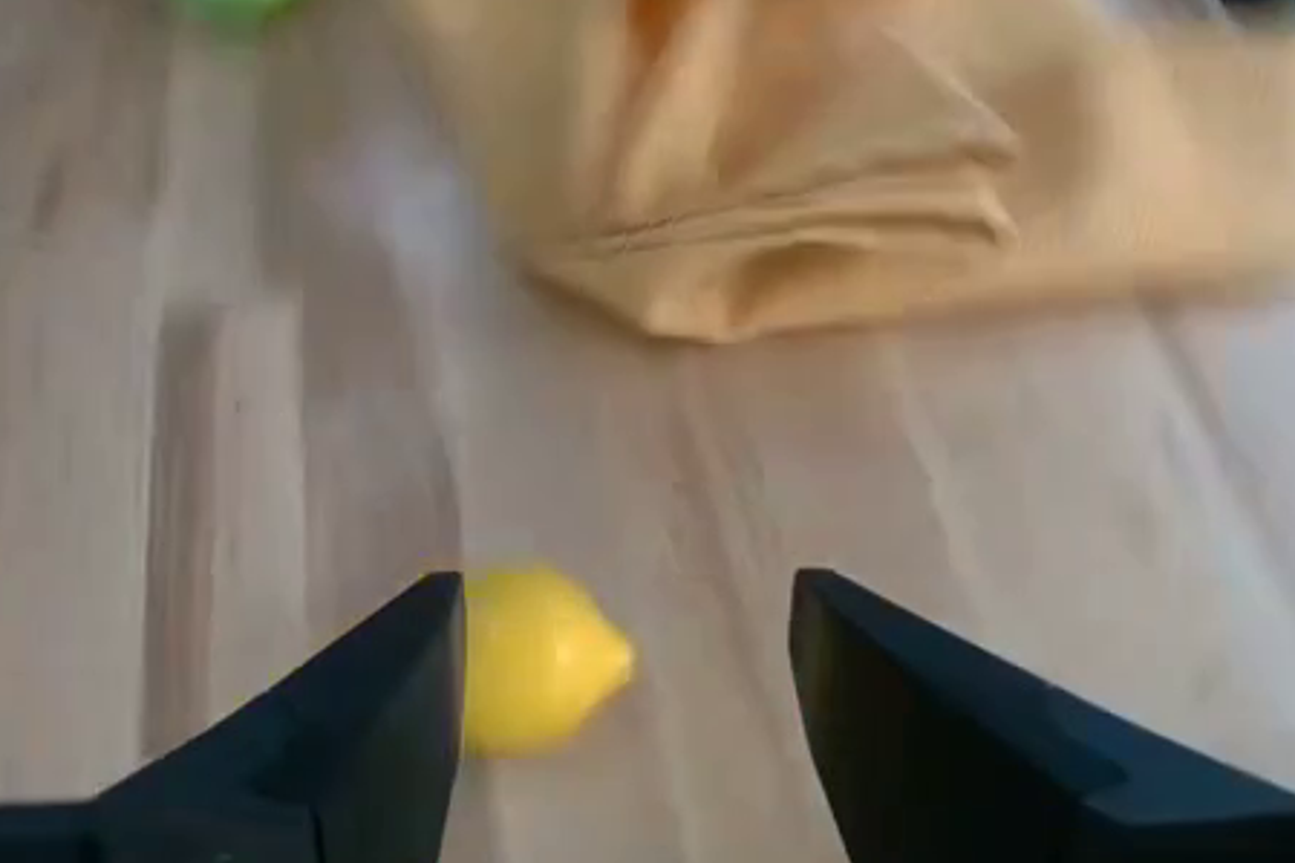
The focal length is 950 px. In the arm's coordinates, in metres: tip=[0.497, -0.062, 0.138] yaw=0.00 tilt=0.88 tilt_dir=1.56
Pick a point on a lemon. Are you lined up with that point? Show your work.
Lemon: at (540, 659)
Spot straight below the gripper: (584, 815)
Offset right in the image ≈ -0.012 m
Offset up in the image ≈ 0.028 m
Image right, in the arm's axes = (cos(yaw), sin(yaw)) = (cos(0.00), sin(0.00)) = (1.000, 0.000)
Image up, in the arm's axes = (-sin(yaw), cos(yaw)) = (0.000, 1.000)
Move = offset right × image right + offset up × image up = -0.012 × (1.000, 0.000) + 0.028 × (0.000, 1.000) = (-0.012, 0.028) m
Goal = tip + move = (0.497, -0.062) + (-0.012, 0.028) = (0.485, -0.034) m
Length of the move = √((-0.012)² + 0.028²) = 0.030 m
Lined up (within 0.02 m)? 0.030 ≥ 0.02, so no
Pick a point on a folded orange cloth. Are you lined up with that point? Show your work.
Folded orange cloth: at (881, 131)
Spot straight below the gripper: (584, 815)
Offset right in the image ≈ 0.083 m
Offset up in the image ≈ 0.174 m
Image right, in the arm's axes = (cos(yaw), sin(yaw)) = (cos(0.00), sin(0.00)) = (1.000, 0.000)
Image up, in the arm's axes = (-sin(yaw), cos(yaw)) = (0.000, 1.000)
Move = offset right × image right + offset up × image up = 0.083 × (1.000, 0.000) + 0.174 × (0.000, 1.000) = (0.083, 0.174) m
Goal = tip + move = (0.497, -0.062) + (0.083, 0.174) = (0.580, 0.112) m
Length of the move = √(0.083² + 0.174²) = 0.193 m
Lined up (within 0.02 m)? 0.193 ≥ 0.02, so no
